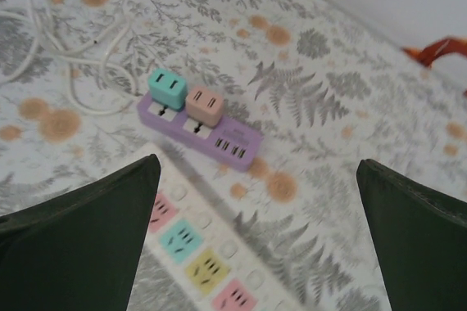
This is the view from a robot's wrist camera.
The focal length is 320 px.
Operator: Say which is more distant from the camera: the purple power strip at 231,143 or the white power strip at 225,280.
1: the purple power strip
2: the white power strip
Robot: 1
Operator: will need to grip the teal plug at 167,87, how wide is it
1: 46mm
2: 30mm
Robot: 1
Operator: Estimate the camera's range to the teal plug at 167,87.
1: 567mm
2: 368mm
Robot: 2
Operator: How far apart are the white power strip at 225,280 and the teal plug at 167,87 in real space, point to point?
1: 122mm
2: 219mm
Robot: 2
